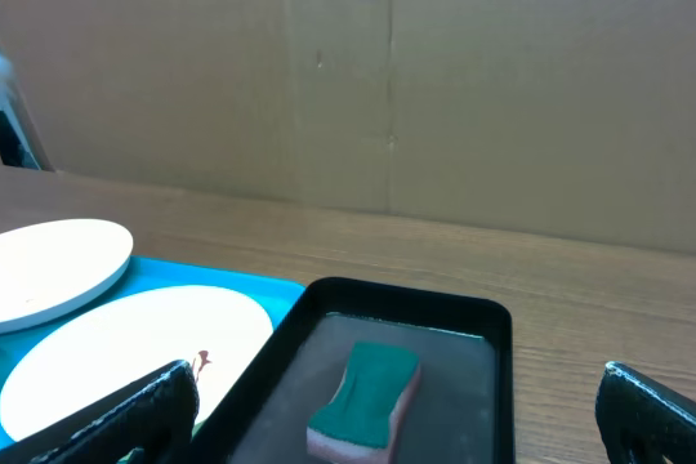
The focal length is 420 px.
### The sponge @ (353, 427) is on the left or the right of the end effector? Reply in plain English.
In this image, the sponge @ (353, 427) sits on the gripper's left.

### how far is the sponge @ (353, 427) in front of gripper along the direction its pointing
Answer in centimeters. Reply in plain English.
The approach depth from the fingertips to the sponge @ (353, 427) is about 11.8 cm.

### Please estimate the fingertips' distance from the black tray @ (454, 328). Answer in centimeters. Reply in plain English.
Straight-line range from the fingertips to the black tray @ (454, 328): 30.8 cm.

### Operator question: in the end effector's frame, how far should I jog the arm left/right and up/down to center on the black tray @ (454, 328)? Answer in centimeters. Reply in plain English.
The alignment correction needed for the black tray @ (454, 328) in the tool frame is 5.4 cm to the right and 17.5 cm down.

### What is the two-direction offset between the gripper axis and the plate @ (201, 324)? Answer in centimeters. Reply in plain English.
The sideways and vertical offset from the gripper's axis to the plate @ (201, 324) is 17.9 cm to the left and 16.6 cm down.

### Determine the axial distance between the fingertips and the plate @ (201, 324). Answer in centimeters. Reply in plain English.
Ignoring sideways offset, the plate @ (201, 324) is ahead of the fingertips along the gripper's axis by 24.0 cm.

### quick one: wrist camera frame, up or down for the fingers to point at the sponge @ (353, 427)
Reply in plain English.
The gripper, to aim squarely at the sponge @ (353, 427), must move in the image down.

